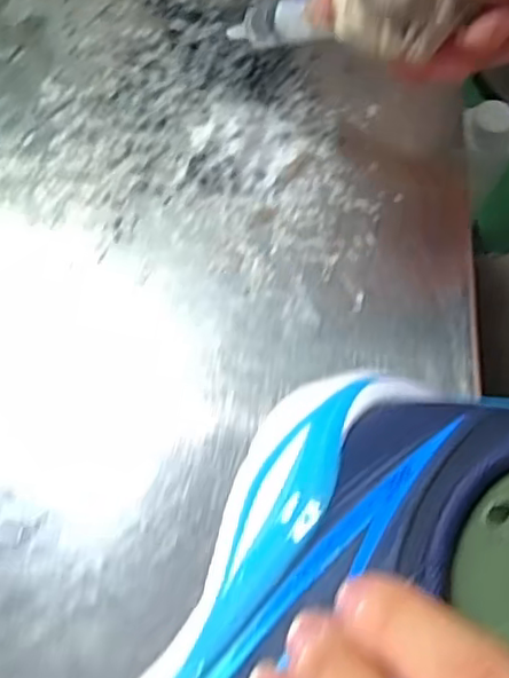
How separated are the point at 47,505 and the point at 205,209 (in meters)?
0.14

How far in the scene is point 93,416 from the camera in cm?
30.0

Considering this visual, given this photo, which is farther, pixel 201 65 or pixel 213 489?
pixel 201 65

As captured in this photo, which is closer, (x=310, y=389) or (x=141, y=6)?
(x=310, y=389)

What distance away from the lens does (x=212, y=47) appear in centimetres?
34.0

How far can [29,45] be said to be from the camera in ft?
1.15

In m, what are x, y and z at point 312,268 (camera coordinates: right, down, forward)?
(0.025, -0.031, 0.315)

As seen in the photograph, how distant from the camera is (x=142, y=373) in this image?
0.30 meters

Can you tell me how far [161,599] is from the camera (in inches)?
10.61

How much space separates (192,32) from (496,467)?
262mm

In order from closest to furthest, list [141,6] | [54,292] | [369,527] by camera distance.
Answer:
[369,527] < [54,292] < [141,6]

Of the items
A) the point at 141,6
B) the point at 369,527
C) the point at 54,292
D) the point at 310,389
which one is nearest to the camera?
the point at 369,527

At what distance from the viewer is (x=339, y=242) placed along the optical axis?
0.32 meters

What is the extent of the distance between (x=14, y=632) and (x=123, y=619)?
0.122 feet

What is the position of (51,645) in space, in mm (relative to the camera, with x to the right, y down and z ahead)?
(-69, 104, 264)

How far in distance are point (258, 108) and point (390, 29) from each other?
0.401 feet

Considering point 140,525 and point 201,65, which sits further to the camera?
point 201,65

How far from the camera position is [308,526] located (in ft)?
0.68

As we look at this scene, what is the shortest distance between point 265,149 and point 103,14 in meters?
0.12

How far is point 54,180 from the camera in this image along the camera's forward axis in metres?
0.33

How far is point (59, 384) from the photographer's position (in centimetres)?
30.5

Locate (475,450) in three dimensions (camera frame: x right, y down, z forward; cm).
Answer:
(5.8, 2.9, 19.1)

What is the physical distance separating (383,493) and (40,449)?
0.15 meters
